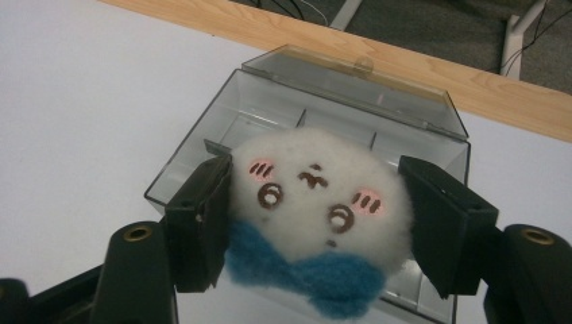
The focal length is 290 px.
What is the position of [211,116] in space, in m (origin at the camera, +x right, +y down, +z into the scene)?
(-0.055, -0.033, 0.218)

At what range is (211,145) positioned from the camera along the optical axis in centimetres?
22.0

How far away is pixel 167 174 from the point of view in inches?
7.39

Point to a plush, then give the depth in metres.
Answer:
(315, 215), 0.071 metres

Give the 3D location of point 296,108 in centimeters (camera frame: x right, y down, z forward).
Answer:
(0.9, -4.4, 24.6)

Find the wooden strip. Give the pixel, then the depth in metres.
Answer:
(472, 84), 0.329 metres

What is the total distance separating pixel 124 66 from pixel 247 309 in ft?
0.85

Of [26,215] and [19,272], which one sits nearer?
[19,272]

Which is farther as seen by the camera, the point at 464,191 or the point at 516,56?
the point at 516,56

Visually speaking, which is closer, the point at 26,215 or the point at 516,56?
the point at 26,215

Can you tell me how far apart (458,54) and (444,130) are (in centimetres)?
144.6

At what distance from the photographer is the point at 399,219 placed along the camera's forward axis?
75mm

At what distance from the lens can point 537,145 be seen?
10.36 inches

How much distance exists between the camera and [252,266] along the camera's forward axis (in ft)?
0.25

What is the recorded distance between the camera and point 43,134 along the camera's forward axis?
249mm

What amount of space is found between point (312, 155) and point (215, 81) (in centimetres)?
23.9

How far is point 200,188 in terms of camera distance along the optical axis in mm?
73

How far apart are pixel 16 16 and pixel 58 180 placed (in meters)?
0.24

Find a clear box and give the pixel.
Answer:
(203, 146)

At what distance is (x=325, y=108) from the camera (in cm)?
23.5
